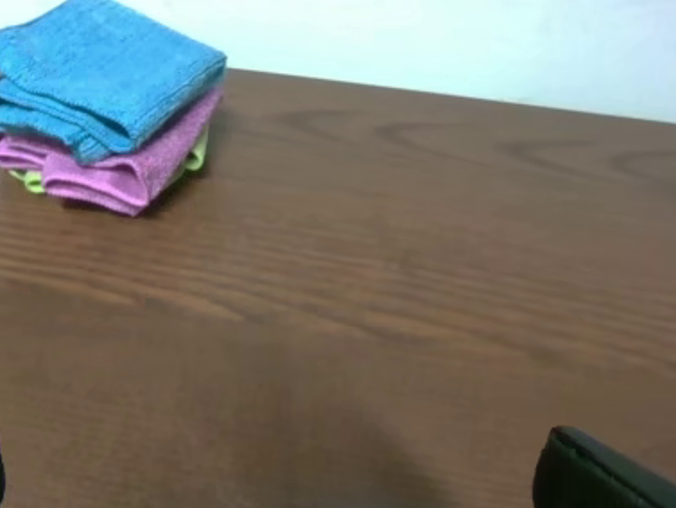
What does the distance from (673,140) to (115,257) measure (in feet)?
1.74

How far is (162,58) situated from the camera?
0.39 meters

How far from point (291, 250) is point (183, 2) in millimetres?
353

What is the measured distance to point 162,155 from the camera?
35.9 cm

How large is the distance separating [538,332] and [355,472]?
15.1 centimetres

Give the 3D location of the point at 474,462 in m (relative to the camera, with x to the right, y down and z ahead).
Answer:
(0.062, 0.097, 0.282)

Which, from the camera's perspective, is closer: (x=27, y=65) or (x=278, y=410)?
(x=278, y=410)

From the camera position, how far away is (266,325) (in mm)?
326

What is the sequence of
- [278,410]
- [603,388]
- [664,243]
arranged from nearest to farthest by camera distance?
[278,410] → [603,388] → [664,243]

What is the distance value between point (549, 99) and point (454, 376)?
0.42m

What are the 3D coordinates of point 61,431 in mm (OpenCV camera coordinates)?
(-127, 82, 253)

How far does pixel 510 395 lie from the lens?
316 mm

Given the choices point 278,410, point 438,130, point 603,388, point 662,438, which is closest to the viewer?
point 278,410

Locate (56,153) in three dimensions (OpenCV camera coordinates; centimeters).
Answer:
(-17.3, -6.2, 33.9)

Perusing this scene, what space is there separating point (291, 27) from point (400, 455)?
0.47 meters

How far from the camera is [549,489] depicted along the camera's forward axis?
96 mm

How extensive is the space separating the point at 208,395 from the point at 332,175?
0.750ft

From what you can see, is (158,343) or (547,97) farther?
(547,97)

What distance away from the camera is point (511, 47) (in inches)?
23.90

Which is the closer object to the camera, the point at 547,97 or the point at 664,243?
the point at 664,243

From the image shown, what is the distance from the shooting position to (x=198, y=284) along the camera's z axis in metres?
0.34

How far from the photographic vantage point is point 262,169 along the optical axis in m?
0.45

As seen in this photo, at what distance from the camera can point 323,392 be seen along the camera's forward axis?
0.975ft
